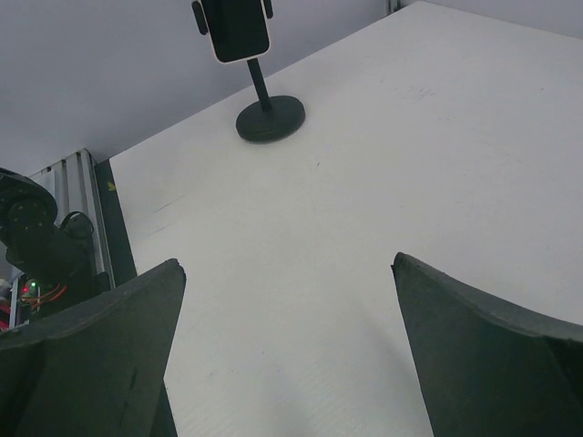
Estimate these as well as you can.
The distance from the camera to the point at (201, 21) is 42.6cm.
Of the point at (335, 87) and the point at (229, 422), the camera is farther from the point at (335, 87).
As the crow flies, the point at (229, 422) to the point at (312, 104) is 47.0cm.
The point at (457, 175) is at a depth of 40.7cm.
From the viewpoint of this photo, the point at (7, 121) is 60.0cm away.
The 3D distance between the point at (7, 121) and the point at (335, 87) comes to 56.0cm.
The camera sees the point at (312, 104) at a depth of 58.2cm.
The distance from the camera to the point at (192, 42) is 65.8cm.
